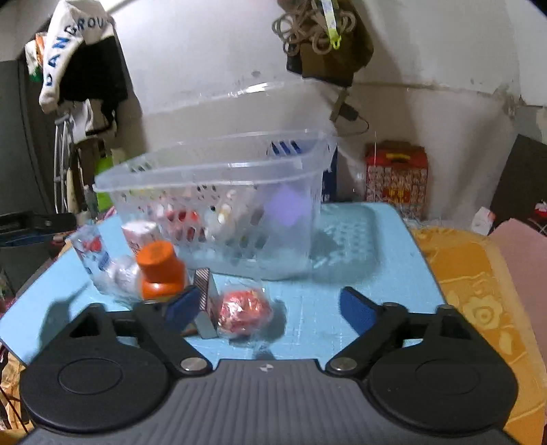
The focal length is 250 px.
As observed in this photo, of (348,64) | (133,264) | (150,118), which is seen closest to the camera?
(133,264)

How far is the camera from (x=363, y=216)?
14.12 inches

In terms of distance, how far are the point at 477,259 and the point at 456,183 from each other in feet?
1.718

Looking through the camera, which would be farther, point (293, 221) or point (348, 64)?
point (348, 64)

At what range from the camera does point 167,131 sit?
3.509 feet

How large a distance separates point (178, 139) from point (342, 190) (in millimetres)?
768

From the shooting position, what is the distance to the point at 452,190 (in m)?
0.886

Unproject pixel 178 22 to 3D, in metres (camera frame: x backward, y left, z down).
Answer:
(-0.794, 0.412, -0.913)

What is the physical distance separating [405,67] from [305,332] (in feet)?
3.243

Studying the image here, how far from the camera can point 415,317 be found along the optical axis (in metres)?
0.078

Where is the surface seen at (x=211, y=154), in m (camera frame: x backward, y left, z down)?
(-0.381, 0.094, -0.117)

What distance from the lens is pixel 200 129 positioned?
103.3cm

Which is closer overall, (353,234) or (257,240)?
(257,240)

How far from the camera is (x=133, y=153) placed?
1163 mm

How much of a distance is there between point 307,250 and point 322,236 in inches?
2.98

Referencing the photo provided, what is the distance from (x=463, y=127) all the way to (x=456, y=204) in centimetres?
34.3

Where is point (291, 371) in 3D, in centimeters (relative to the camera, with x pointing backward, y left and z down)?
(-5.5, -0.5, 3.5)

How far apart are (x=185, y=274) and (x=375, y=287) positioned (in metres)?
0.176

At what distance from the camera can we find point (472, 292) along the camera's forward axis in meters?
0.434

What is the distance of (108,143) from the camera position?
1151 millimetres

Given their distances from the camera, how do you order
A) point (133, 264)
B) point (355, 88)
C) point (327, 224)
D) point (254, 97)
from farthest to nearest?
point (254, 97)
point (355, 88)
point (327, 224)
point (133, 264)

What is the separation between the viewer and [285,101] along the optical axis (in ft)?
2.968

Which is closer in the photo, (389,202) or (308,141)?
(308,141)
